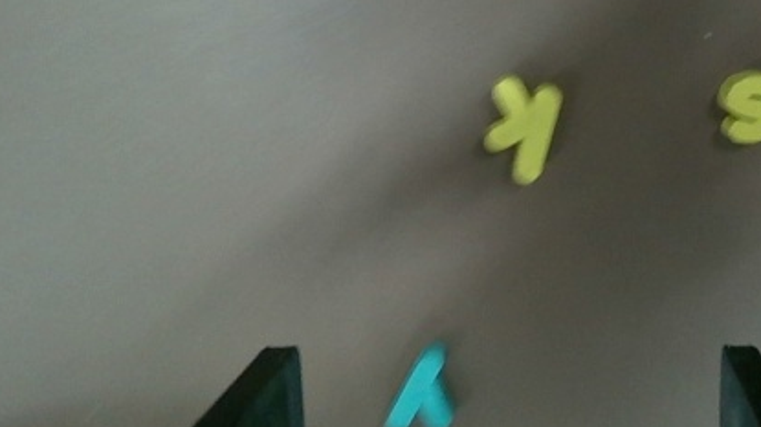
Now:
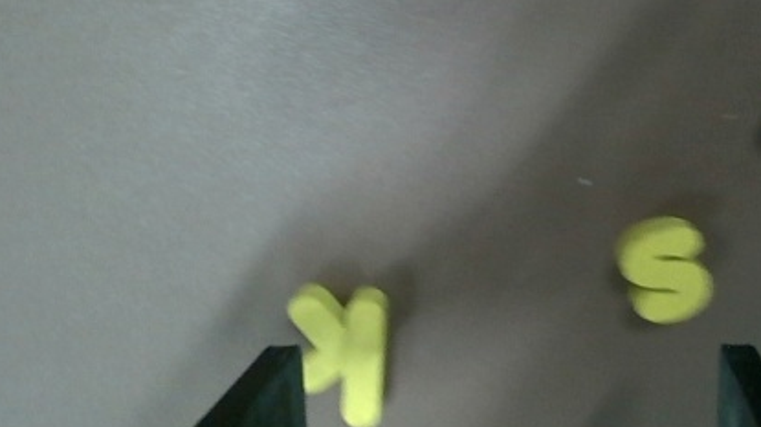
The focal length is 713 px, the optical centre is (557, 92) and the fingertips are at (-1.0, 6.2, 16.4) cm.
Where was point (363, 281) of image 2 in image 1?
[545, 79]
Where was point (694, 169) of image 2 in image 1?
out of view
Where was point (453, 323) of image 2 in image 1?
[598, 119]
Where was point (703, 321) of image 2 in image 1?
out of view
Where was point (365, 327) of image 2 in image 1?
[544, 109]
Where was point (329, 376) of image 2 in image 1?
[515, 139]
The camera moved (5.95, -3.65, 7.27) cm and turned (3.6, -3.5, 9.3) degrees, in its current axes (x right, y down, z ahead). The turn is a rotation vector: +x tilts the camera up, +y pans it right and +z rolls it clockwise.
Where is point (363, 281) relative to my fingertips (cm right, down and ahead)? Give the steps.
Match in image 1: (545, 79)
Lens distortion: small
Corrected for the turn = (545, 79) rotated by (-3.6, 3.5, -9.3) degrees = (590, 122)
Parallax in x = 590 - 363 = 227 px
Pixels from centre = 590 - 557 = 33 px
Depth = (focal length * move right - pixels from centre * move ahead) / parallax = (713 * 5.95 - 33 * 7.27) / 227 = (4242.35 - 239.91) / 227 = 4002.44 / 227 = 17.6 cm
Right of the camera = (x - centre x) * depth / focal length = (363 - 557) * 17.6 / 713 = -4.8 cm
Down from the camera = (y - centre y) * depth / focal length = (281 - 92) * 17.6 / 713 = 4.7 cm
Offset = (right, down, depth) - fingertips = (-4.8, 4.7, 17.6) - (-1.0, 6.2, 16.4) = (-3.8, -1.5, 1.2) cm
Would closing now pinch that exact spot? maybe
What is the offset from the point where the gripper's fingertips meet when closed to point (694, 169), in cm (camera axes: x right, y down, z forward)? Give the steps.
Match in image 1: out of view, so can't triangulate
Depth: about 18.0 cm
Right of the camera = (x - centre x) * depth / focal length = (694 - 557) * 18.0 / 713 = 3.5 cm
Down from the camera = (y - centre y) * depth / focal length = (169 - 92) * 18.0 / 713 = 1.9 cm
Offset = (right, down, depth) - fingertips = (3.5, 1.9, 18.0) - (-1.0, 6.2, 16.4) = (4.5, -4.3, 1.6) cm
Would closing now pinch that exact spot? no
